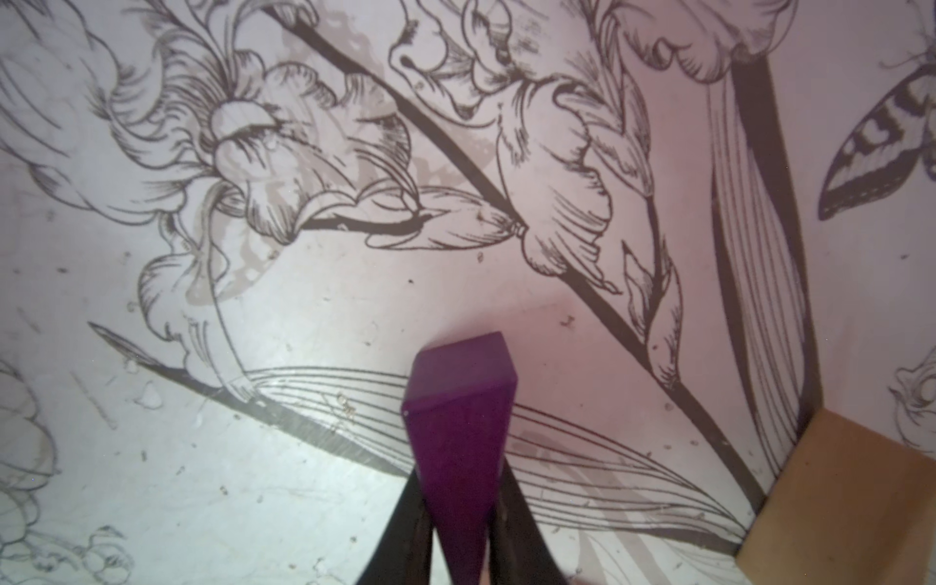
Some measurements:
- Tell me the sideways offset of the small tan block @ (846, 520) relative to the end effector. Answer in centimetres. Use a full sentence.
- With respect to the gripper tips, the lateral displacement of the small tan block @ (846, 520) is 11.1 centimetres right.
